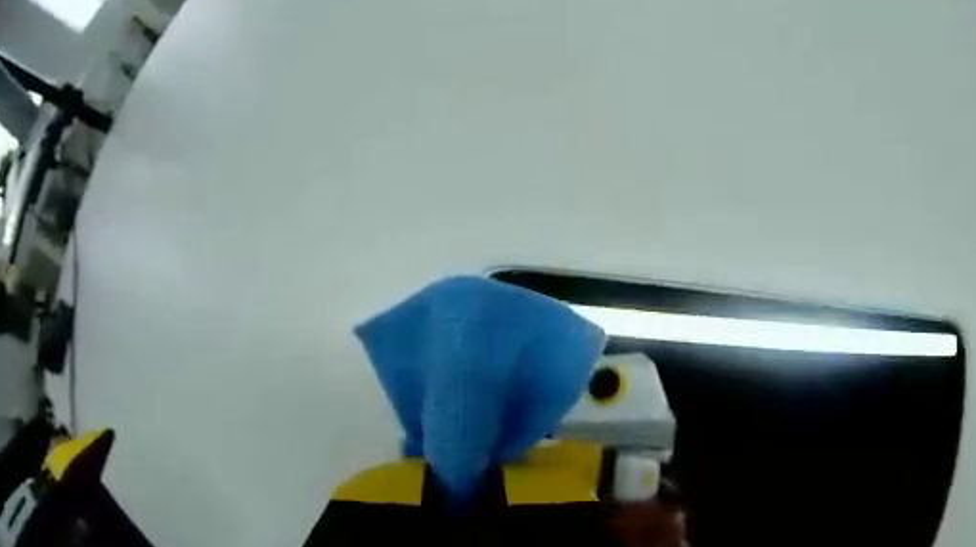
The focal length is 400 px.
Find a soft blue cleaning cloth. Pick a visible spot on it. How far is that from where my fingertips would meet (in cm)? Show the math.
Where the fingertips would meet: at (477, 445), depth: about 12.8 cm
Soft blue cleaning cloth: at (483, 362), depth: about 10.4 cm
Forward = object depth - fingertip depth = 10.4 - 12.8 = -2.4 cm
Right of the fingertips: about -0.1 cm
Down from the fingertips: about -3.4 cm
Straight-line distance = sqrt(forward^2 + right^2 + down^2) = sqrt((-2.4)^2 + (-0.1)^2 + (-3.4)^2) = 4.2 cm
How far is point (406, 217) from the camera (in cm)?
17.2
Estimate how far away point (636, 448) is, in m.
0.10
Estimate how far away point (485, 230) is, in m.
0.16
